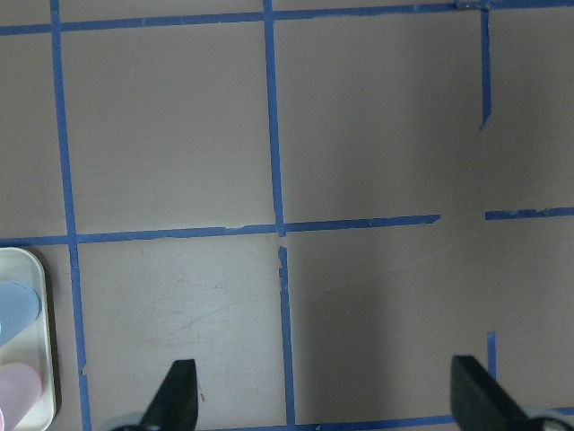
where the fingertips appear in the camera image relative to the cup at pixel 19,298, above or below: below
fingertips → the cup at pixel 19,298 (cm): 42.2
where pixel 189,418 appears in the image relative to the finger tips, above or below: below
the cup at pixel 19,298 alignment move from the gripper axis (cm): 30.8 to the left, then 6.3 down
